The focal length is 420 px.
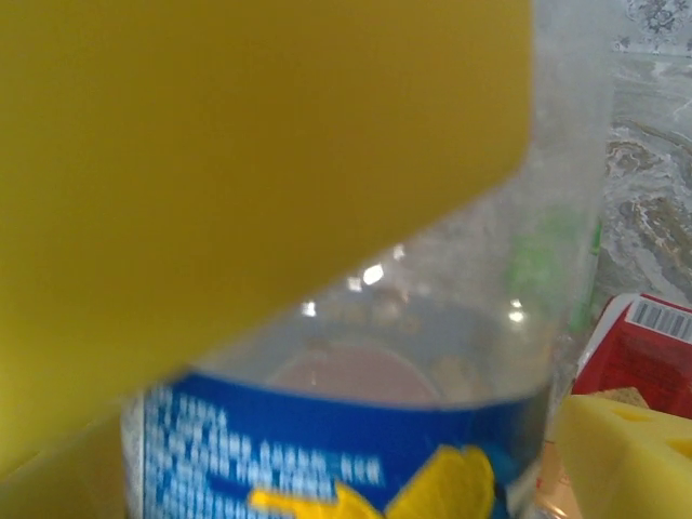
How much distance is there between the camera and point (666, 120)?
1.253 feet

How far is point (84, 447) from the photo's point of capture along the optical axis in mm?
75

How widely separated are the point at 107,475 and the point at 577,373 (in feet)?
0.808

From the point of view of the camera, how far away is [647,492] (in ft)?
0.220

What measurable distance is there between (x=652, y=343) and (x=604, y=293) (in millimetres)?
96

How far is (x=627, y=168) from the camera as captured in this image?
1.218 ft

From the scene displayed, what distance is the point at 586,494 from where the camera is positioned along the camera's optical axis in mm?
84

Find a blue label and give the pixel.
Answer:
[325,455]

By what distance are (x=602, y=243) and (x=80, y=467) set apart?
14.69 inches

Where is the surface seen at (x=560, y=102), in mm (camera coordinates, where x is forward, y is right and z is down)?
(442, 225, -167)

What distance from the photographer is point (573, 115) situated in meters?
0.425

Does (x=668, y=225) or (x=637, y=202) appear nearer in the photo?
(x=668, y=225)

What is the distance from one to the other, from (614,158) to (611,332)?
0.702ft

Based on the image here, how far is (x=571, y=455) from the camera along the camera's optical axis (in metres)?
0.089

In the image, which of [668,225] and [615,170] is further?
[615,170]

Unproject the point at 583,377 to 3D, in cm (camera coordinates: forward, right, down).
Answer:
(23.9, 13.5, 6.7)

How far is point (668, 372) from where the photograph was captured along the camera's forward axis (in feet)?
0.716
